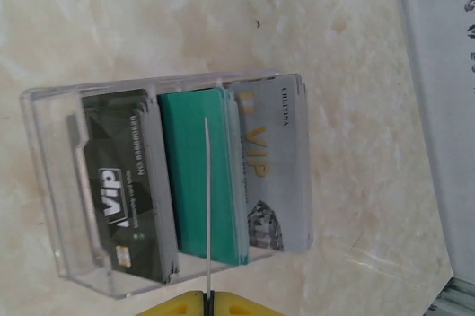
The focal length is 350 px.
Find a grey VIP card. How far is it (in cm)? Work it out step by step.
Position in the image: (274, 155)
Edge pixels: (264, 78), (288, 251)
Size in the image = √((288 - 264)² + (251 - 78)²) = 175 px
Real size ≈ 9.2 cm
Depth = focal length · real size / size in the image = 350 · 9.2 / 175 = 18.4 cm
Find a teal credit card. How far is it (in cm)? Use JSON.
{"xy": [184, 109], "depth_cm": 17.1}
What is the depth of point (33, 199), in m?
0.188
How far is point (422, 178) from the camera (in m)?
0.390
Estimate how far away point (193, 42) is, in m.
0.224
